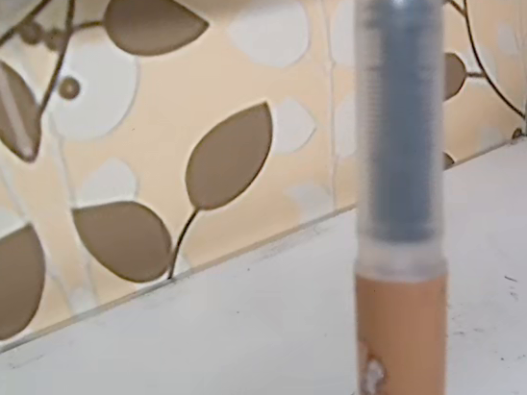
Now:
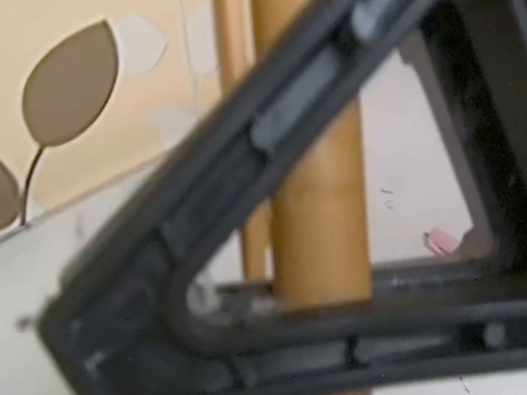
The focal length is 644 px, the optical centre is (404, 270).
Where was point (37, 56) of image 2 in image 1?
[206, 129]
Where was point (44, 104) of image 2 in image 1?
[204, 171]
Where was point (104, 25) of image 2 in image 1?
[264, 106]
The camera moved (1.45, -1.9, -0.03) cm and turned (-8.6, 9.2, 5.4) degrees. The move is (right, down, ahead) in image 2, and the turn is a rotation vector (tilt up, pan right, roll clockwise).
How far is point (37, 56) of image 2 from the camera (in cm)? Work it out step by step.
In image 1: (206, 129)
Lens distortion: small, but non-square pixels can throw off triangulation
Depth ≈ 54.3 cm
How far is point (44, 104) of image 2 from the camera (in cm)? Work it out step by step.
In image 1: (204, 171)
Lens distortion: small, but non-square pixels can throw off triangulation
Depth ≈ 56.4 cm
